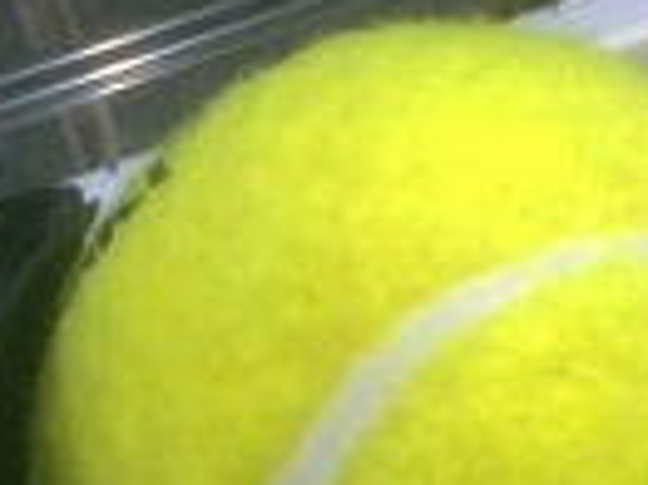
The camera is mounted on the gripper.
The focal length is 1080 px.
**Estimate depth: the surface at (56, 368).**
0.080 metres

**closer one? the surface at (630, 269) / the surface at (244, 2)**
The surface at (630, 269)

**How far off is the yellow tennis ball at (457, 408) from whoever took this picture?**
0.063 metres

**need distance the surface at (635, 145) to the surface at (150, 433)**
0.037 metres

